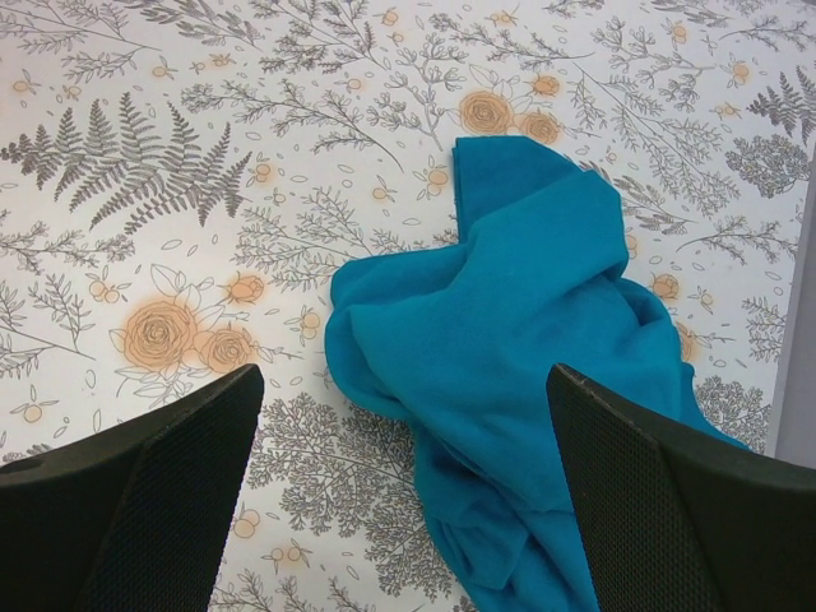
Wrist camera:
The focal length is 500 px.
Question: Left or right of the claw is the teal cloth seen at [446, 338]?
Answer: Right, no doubt.

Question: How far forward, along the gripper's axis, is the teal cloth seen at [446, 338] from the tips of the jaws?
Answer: Approx. 44 millimetres.

